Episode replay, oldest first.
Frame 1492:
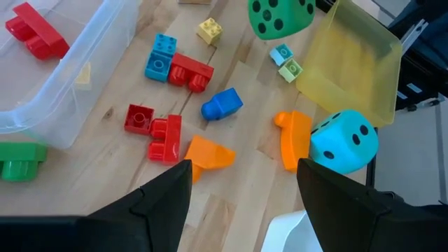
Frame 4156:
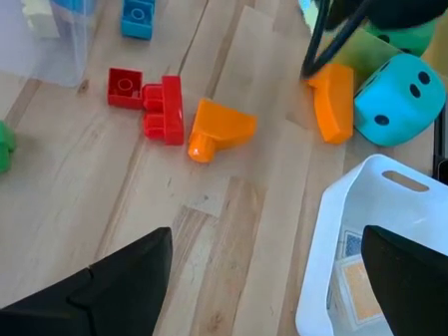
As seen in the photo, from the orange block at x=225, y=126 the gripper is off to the right.
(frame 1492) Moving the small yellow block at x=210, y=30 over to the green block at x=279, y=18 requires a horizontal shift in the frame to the right.
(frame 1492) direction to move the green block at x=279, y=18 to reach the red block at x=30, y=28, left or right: left
